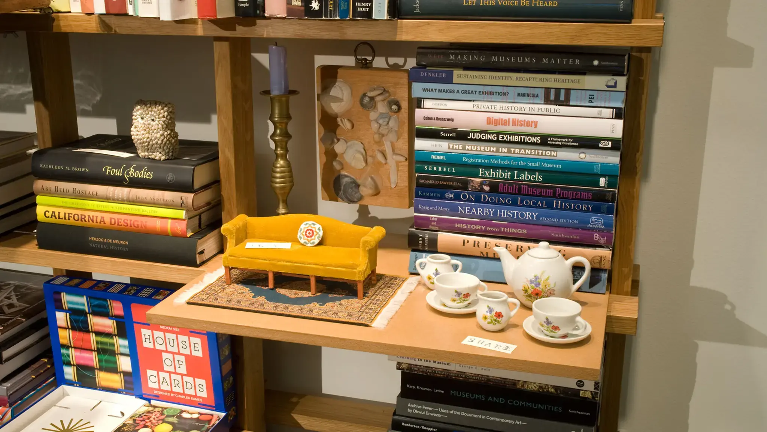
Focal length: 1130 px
Query: Let's figure out how wide the shell-covered owl figurine is. Tell me briefly.
Result: Roughly 0.053 m.
Query: Width of the white ceramic teapot please. Tell me briefly.
Result: I'd put it at 0.088 m.
Query: what length is the teacup saucer at (551,340)
Tell me briefly.
Result: 0.065 m.
Query: How long is the white teacup at (457,288) from one end to the other? Tell me briefly.
Result: Somewhere around 0.054 m.
Query: which of the brass candlestick and the teacup saucer at (551,340) does the camera see from farther away
Tell me briefly.
Result: The brass candlestick is the more distant one.
